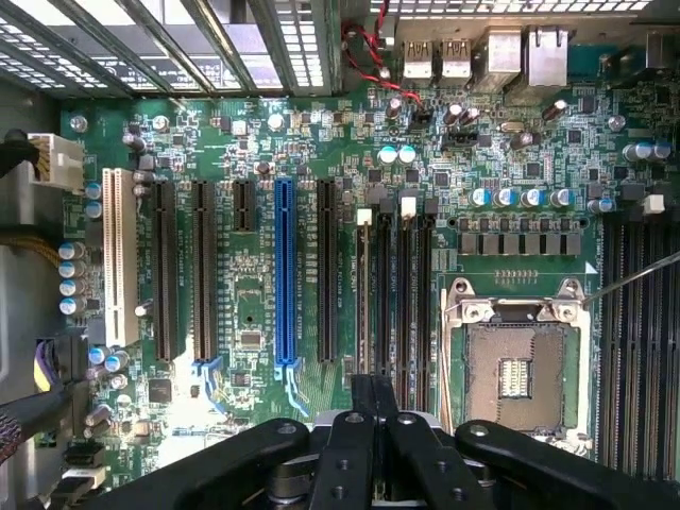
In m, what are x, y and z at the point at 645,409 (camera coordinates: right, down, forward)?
(0.156, 0.076, 0.211)

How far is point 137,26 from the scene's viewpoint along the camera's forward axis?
142 mm

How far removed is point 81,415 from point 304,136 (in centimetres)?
18.0

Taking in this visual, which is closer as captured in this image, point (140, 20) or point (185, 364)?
point (140, 20)

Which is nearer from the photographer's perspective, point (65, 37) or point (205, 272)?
point (65, 37)

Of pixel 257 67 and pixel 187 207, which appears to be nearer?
pixel 257 67

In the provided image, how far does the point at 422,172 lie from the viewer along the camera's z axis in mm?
209

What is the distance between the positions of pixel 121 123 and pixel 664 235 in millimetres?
278

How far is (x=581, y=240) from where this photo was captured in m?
0.209

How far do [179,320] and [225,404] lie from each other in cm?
5.0

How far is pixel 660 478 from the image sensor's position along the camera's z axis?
21.0cm

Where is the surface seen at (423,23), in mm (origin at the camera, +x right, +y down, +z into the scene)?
(36, -100, 176)

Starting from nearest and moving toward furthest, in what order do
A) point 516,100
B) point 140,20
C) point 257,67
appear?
point 140,20
point 257,67
point 516,100

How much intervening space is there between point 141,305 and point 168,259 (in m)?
0.027

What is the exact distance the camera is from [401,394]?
8.30 inches

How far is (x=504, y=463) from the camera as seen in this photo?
9.4 cm

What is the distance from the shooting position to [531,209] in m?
0.209

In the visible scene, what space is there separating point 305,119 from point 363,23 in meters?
0.053

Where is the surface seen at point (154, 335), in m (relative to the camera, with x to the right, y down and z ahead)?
(-0.092, 0.037, 0.207)

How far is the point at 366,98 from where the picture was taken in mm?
208

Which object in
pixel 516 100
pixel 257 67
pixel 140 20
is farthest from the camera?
pixel 516 100

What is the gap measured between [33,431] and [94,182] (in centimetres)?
11.9

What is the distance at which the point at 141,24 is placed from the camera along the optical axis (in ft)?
0.463
